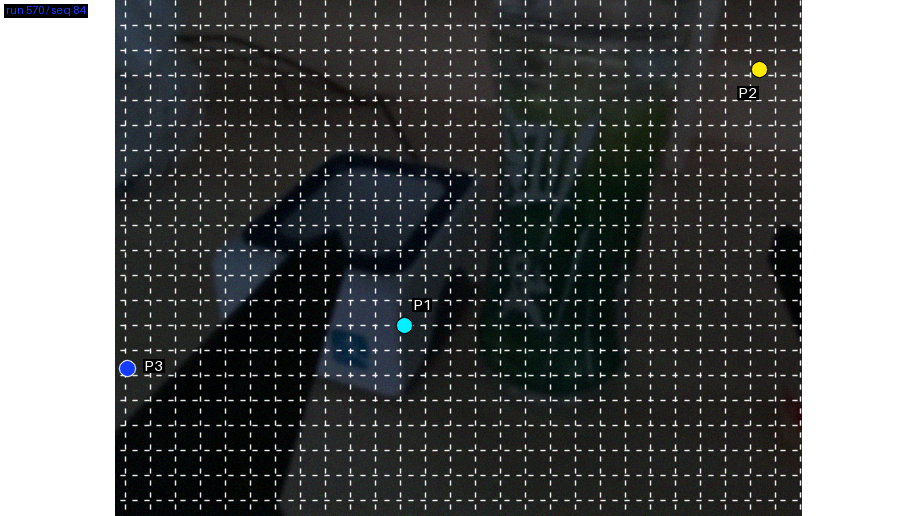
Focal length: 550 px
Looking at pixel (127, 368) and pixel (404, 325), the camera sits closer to pixel (404, 325).
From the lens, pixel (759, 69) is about 0.476 metres away.
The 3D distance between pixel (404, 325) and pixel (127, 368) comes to 0.150 metres.
